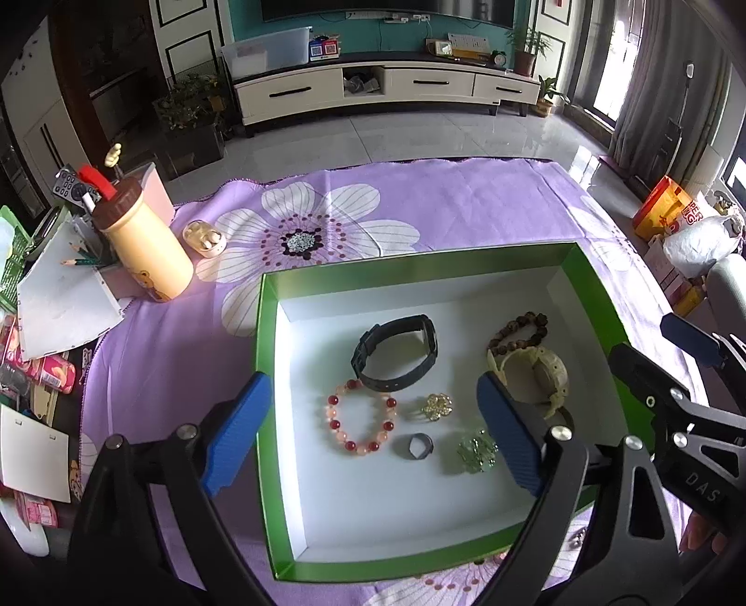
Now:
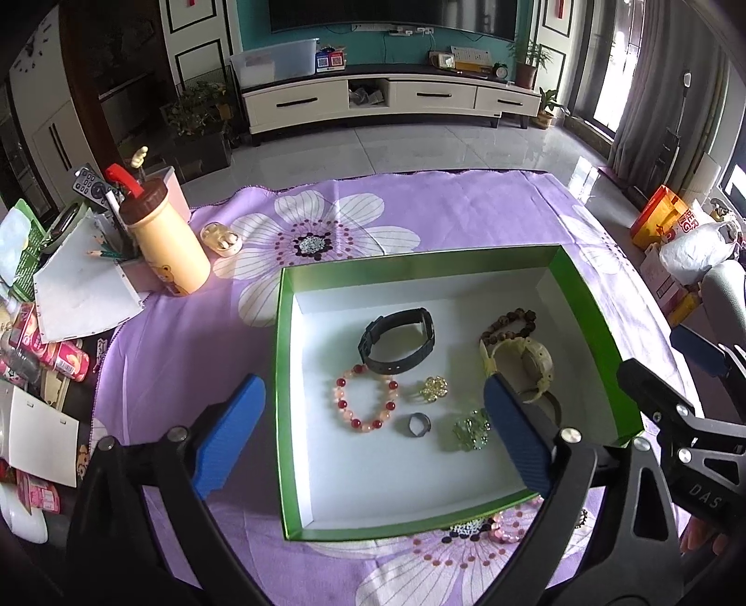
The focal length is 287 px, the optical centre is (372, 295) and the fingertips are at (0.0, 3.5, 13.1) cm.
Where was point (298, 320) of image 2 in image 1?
[284, 330]
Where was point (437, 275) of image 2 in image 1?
[440, 277]
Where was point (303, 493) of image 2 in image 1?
[294, 520]
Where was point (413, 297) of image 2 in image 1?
[413, 301]
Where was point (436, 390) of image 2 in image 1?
[439, 409]
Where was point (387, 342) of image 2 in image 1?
[384, 354]
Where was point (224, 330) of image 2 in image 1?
[206, 339]
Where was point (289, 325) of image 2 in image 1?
[273, 336]
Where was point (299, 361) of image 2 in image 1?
[286, 374]
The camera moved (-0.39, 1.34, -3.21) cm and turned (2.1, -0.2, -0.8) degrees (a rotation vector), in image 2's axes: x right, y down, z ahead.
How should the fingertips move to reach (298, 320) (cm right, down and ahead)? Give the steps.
Same point in image 1: (284, 330)
Lens distortion: small
With the camera's turn undone = (284, 330) rotated by (-2.1, 0.2, 0.8) degrees = (284, 339)
Parallax in y = 339 - 320 = 19 px
Pixels from centre = 339 - 295 = 44 px
Depth = (focal length * move down - pixels from centre * move ahead) / parallax = (287 * 1.34 - 44 * (-3.21)) / 19 = (384.58 - (-141.24)) / 19 = 525.82 / 19 = 27.7 cm
Right of the camera: about -7.4 cm
Down from the camera: about 2.5 cm
Offset = (right, down, depth) - fingertips = (-7.4, 2.5, 27.7) - (0.0, 3.5, 13.1) = (-7.4, -1.0, 14.6) cm
If I closed now, would that point be between the fingertips? no
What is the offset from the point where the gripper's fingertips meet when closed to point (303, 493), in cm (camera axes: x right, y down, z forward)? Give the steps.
Same point in image 1: (294, 520)
Lens distortion: too large to triangulate
Estimated depth: about 18.0 cm
Right of the camera: about -5.4 cm
Down from the camera: about 15.5 cm
Offset = (right, down, depth) - fingertips = (-5.4, 15.5, 18.0) - (0.0, 3.5, 13.1) = (-5.4, 12.0, 4.9) cm
If I closed now, would that point be between the fingertips? no
